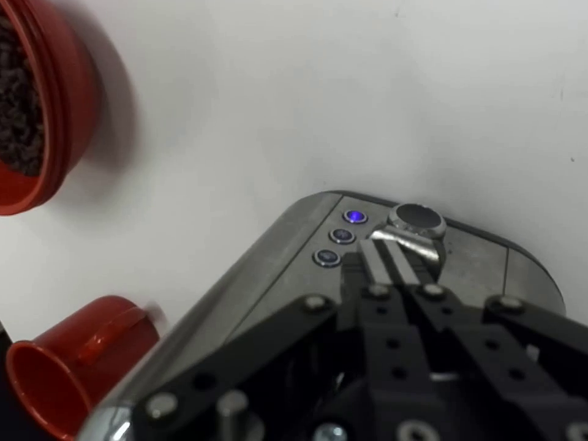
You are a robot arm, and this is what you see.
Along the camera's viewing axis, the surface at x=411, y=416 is 75 mm out.
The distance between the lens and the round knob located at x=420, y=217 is 204 mm.
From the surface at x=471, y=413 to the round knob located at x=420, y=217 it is 126 mm.
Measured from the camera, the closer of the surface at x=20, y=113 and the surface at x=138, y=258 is the surface at x=20, y=113.
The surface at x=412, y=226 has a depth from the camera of 197 mm.
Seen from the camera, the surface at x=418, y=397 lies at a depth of 80 mm.
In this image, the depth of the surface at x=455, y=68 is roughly 222 mm.
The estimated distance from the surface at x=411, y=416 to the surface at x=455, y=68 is 192 mm.
